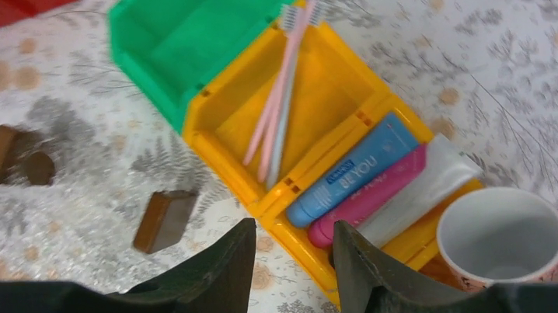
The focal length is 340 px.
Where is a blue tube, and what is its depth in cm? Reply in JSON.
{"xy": [389, 143], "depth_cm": 31.1}
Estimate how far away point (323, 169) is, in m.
0.30
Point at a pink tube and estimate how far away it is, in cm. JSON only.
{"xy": [368, 199], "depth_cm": 30.5}
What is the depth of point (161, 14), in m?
0.36
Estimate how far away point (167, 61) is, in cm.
39.0
